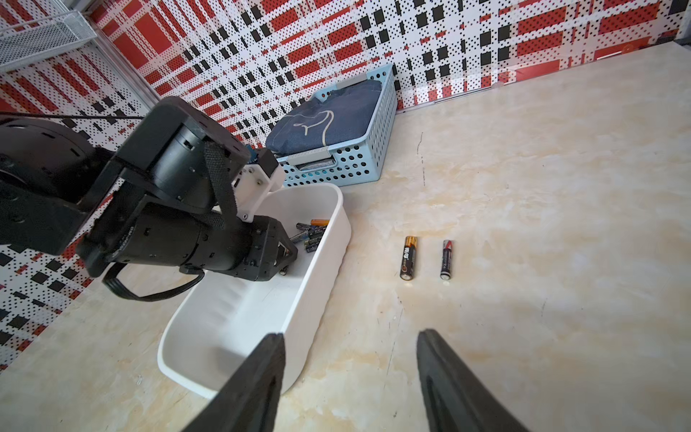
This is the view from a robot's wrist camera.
the blue basket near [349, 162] fingertip range: 0.32 m
